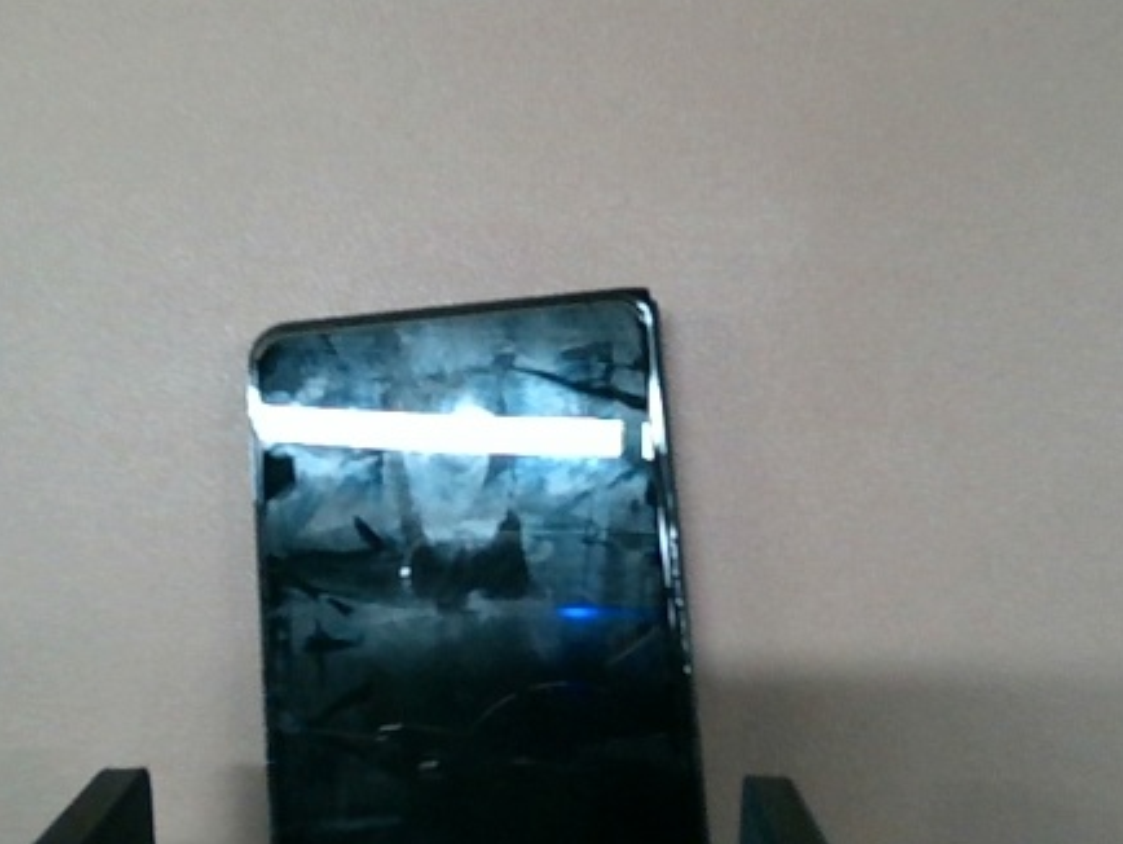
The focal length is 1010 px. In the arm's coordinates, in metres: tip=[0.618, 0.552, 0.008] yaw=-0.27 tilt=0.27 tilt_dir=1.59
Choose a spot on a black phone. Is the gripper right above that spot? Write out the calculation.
Black phone: at (490, 793)
Where the gripper would land: (456, 800)
Error right in the picture ≈ 0.005 m
Error up in the picture ≈ 0.000 m
Picture right, in the arm's axes = (cos(yaw), sin(yaw)) = (cos(-0.27), sin(-0.27)) = (0.964, -0.267)
Picture up, in the arm's axes = (-sin(yaw), cos(yaw)) = (0.267, 0.964)
Move = error right × picture right + error up × picture up = 0.005 × (0.964, -0.267) + 0.000 × (0.267, 0.964) = (0.005, -0.001) m
Target = tip + move = (0.618, 0.552) + (0.005, -0.001) = (0.623, 0.551) m
Length of the move = √(0.005² + (-0.001)²) = 0.005 m
Lined up (within 0.02 m)? 0.005 < 0.02, so yes
